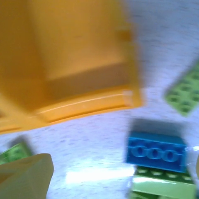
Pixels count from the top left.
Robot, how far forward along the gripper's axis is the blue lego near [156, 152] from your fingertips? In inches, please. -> 2.5 inches
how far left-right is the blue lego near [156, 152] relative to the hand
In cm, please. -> right: 3.6 centimeters
